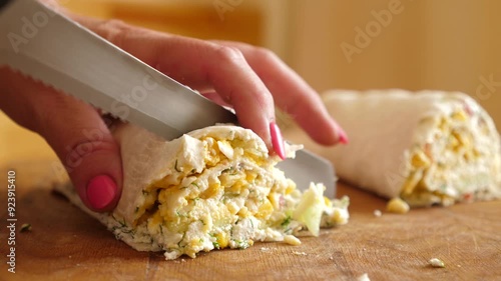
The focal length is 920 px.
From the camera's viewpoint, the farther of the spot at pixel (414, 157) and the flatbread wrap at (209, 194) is the spot at pixel (414, 157).
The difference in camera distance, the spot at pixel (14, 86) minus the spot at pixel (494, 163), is -82 mm.
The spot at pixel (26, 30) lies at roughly 302 mm from the camera.
